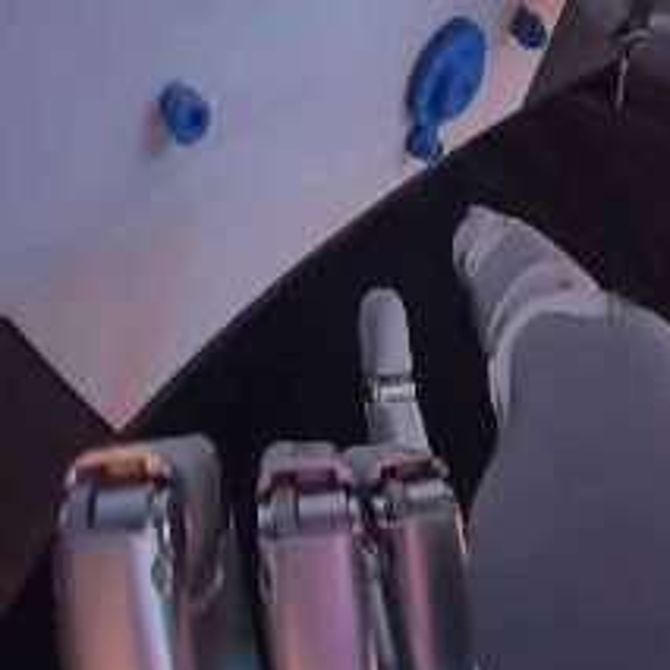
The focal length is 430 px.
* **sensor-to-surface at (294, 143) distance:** 8.0 in
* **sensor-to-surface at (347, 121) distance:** 8.7 in
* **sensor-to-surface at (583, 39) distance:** 13.6 in
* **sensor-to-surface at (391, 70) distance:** 8.5 in
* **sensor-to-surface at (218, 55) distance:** 5.4 in
